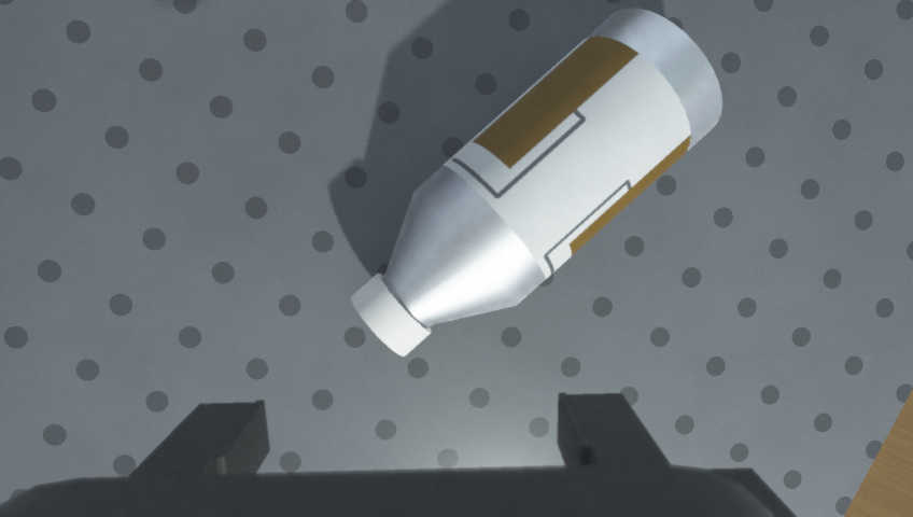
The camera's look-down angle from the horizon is 84 degrees.
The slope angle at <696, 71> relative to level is 10 degrees.
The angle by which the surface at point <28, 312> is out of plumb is 90 degrees.
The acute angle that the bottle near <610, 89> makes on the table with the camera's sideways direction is 42 degrees.
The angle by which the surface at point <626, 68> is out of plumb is 67 degrees.
